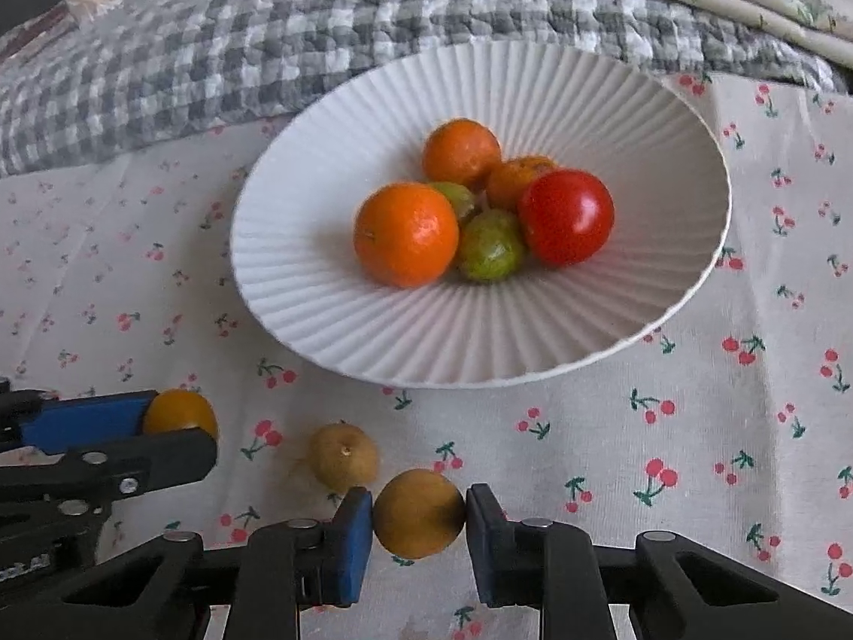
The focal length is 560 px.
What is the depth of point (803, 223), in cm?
21.6
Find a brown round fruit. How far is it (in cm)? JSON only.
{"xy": [418, 513], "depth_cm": 12.9}
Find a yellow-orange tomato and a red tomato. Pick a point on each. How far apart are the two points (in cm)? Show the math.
Yellow-orange tomato: at (180, 411), depth ≈ 18.2 cm
Red tomato: at (566, 215), depth ≈ 19.7 cm
Gap across the image ≈ 15.5 cm
Depth gap = 19.7 - 18.2 = 1.5 cm
Straight-line distance = √(gap across the image² + depth gap²) = √(15.5² + 1.5²) = 15.6 cm
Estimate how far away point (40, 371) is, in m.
0.282
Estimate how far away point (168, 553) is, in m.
0.082
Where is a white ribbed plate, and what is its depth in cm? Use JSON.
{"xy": [344, 325], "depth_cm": 20.6}
